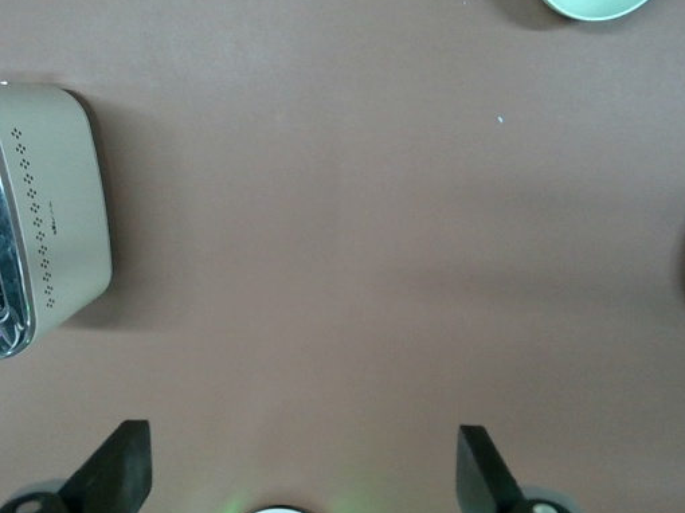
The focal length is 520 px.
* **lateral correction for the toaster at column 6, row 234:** left: 28.0 cm
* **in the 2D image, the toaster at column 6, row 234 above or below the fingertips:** above
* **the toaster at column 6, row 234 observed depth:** 45.1 cm
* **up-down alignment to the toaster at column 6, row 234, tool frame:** up: 5.7 cm
